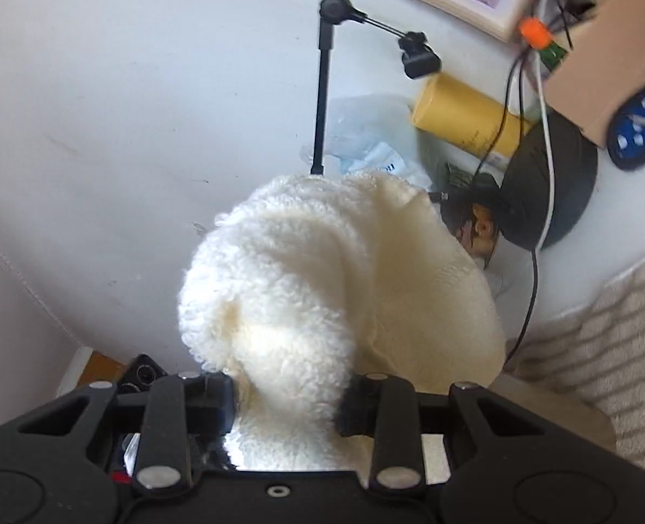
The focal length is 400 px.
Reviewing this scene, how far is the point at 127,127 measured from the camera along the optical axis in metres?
0.750

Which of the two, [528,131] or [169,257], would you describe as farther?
[169,257]

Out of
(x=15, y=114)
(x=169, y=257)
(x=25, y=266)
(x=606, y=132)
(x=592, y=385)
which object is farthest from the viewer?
(x=25, y=266)

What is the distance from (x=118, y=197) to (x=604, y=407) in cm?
109.9

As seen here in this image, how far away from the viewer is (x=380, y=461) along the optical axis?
63mm

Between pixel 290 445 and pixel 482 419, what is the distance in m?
0.051

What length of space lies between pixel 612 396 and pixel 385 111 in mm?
399

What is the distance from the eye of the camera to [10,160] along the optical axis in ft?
3.125

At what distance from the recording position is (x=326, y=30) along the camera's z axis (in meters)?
0.344

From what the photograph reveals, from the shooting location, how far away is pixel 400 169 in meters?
0.447

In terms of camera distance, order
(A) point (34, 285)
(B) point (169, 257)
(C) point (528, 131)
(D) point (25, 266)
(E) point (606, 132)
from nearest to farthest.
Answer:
(E) point (606, 132) → (C) point (528, 131) → (B) point (169, 257) → (D) point (25, 266) → (A) point (34, 285)

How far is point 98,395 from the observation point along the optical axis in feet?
0.250

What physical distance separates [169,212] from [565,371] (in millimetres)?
934

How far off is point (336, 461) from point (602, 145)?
0.377 meters

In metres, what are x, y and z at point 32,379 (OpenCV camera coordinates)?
(-1.990, 0.830, 2.204)

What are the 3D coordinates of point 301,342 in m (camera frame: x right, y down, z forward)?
(-0.005, 0.020, 0.098)

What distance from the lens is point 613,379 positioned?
0.227m

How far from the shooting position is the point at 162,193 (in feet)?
3.000

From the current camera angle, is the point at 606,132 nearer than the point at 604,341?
No

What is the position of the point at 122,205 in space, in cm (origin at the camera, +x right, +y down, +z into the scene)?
(-54.4, -15.7, 100.8)

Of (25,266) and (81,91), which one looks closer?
(81,91)

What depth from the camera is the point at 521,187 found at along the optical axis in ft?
1.368

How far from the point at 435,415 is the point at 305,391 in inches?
1.31
